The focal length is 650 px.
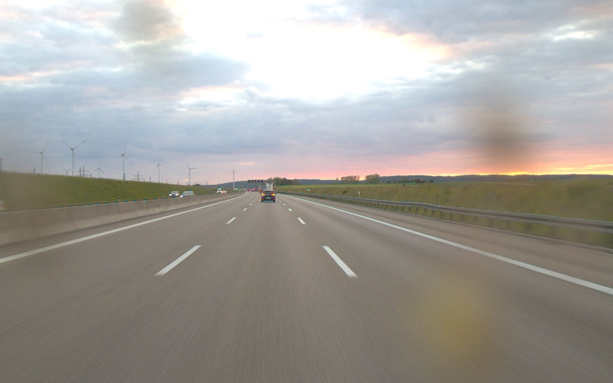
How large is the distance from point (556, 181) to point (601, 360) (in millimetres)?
25186

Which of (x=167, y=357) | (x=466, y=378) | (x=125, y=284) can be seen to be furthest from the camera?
(x=125, y=284)

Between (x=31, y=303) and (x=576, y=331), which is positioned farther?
(x=31, y=303)

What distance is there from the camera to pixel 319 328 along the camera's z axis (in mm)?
7363

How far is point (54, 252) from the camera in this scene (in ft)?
51.3

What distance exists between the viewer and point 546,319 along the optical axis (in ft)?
26.2

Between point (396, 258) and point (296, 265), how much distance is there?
2713 mm

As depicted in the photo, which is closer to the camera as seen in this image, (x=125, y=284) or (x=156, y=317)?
(x=156, y=317)

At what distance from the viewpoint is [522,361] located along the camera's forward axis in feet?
19.7

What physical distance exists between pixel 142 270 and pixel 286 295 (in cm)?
400

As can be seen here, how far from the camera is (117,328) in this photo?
24.0 feet

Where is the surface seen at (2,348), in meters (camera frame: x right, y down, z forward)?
(-2.98, 1.47, 6.31)

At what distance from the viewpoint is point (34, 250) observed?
16.2 metres

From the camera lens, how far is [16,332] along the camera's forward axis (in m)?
6.89

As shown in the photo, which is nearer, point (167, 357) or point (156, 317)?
point (167, 357)

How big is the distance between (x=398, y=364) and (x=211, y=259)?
9362 millimetres

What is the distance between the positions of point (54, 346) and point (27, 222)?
13.0m

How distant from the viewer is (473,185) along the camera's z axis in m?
43.0

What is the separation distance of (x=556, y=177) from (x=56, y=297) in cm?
2552

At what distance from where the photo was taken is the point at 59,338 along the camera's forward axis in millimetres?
6708

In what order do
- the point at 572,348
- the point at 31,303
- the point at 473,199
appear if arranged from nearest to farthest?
the point at 572,348, the point at 31,303, the point at 473,199

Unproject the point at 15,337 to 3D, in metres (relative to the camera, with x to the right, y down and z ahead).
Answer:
(-3.03, 1.44, 6.71)

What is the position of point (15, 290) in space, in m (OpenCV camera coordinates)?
(-4.45, 1.44, 9.87)
